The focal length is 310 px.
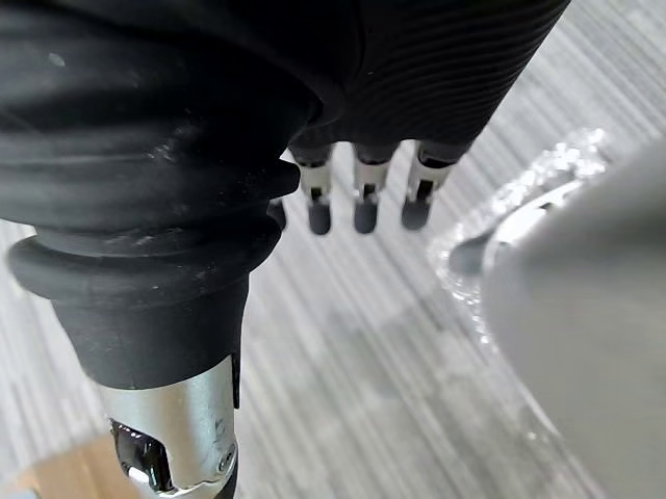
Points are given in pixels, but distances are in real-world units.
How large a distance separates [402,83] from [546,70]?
657 millimetres

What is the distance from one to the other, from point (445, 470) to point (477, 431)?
0.307 ft

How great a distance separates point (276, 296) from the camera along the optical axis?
685mm

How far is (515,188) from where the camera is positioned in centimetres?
54.2

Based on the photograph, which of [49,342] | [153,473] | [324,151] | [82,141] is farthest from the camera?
[49,342]

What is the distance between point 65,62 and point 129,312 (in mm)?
35

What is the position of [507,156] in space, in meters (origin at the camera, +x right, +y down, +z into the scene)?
(0.311, -0.186, 0.546)

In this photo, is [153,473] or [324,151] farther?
[324,151]

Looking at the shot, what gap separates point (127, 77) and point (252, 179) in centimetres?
2.1

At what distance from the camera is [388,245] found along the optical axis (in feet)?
1.957

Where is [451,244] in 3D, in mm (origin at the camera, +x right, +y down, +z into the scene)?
(220, -34, 558)

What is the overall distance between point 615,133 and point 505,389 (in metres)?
0.452

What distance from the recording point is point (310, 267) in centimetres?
65.4

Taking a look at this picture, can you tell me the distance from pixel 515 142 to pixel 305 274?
450 millimetres

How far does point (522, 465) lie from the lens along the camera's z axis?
525 millimetres

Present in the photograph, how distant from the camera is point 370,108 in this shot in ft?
0.241

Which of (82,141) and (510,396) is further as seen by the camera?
(510,396)

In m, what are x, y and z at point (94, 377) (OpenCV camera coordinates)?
(-0.046, 0.022, 0.062)

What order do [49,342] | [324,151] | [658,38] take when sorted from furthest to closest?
1. [49,342]
2. [658,38]
3. [324,151]

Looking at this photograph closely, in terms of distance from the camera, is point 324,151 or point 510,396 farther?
point 510,396

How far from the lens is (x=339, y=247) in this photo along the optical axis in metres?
0.630

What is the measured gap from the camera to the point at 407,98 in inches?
2.75

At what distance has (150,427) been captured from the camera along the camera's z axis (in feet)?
0.207
